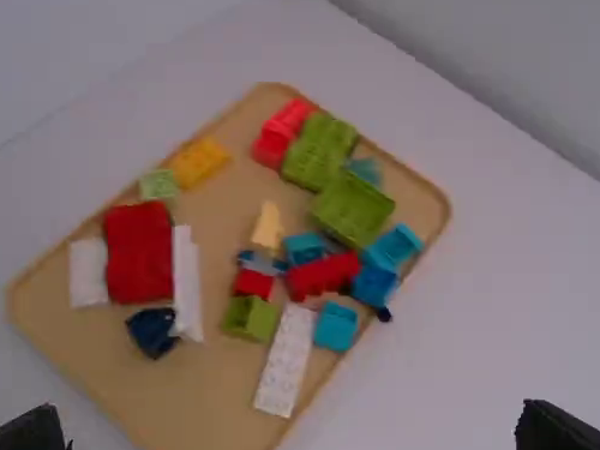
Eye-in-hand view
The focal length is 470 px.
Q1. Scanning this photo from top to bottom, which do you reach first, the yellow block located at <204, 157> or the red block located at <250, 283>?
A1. the yellow block

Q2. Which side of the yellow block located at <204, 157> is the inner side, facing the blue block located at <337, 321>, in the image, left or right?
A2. right

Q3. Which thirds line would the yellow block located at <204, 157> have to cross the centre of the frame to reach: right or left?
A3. right

